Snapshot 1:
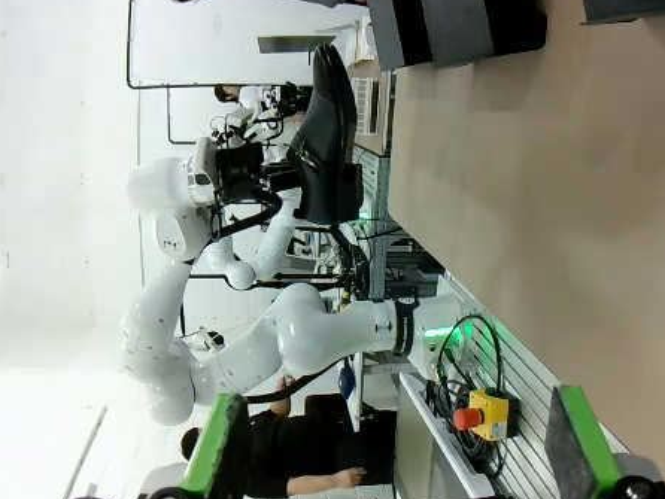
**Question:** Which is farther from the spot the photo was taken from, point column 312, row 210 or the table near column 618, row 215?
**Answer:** point column 312, row 210

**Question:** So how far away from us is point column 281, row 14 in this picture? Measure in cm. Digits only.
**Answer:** 388.3

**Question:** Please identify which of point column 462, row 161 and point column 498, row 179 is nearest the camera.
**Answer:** point column 498, row 179

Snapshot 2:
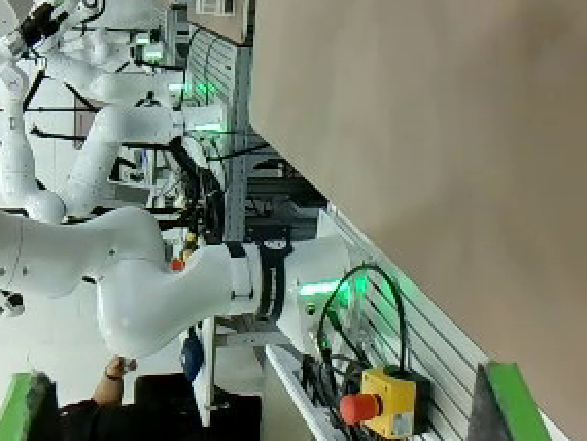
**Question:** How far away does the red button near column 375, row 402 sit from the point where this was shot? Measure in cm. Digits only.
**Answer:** 91.6

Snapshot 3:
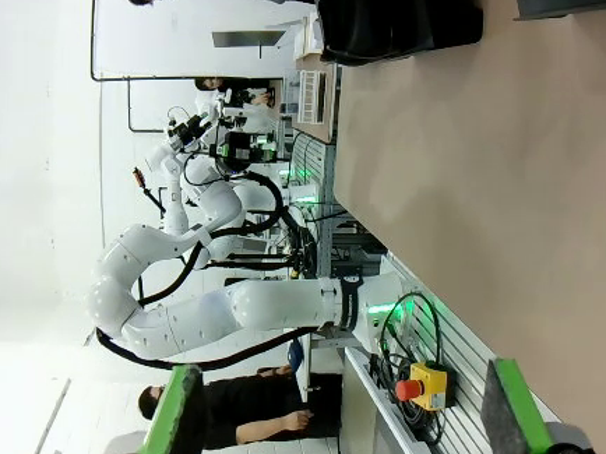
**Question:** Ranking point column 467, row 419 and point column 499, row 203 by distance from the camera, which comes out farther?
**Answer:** point column 467, row 419

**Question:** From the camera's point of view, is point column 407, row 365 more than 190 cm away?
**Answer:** No.

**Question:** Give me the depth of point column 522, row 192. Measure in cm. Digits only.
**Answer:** 46.5

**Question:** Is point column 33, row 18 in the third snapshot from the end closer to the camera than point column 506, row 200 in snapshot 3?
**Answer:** No.

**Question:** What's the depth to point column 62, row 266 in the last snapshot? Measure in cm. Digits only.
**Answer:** 448.4

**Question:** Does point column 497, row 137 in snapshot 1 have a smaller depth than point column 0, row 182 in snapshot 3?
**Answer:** Yes.

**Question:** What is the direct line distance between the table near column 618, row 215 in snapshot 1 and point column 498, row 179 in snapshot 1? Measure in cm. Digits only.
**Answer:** 25.7

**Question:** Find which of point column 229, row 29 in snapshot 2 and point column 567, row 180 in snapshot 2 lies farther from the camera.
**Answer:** point column 229, row 29 in snapshot 2

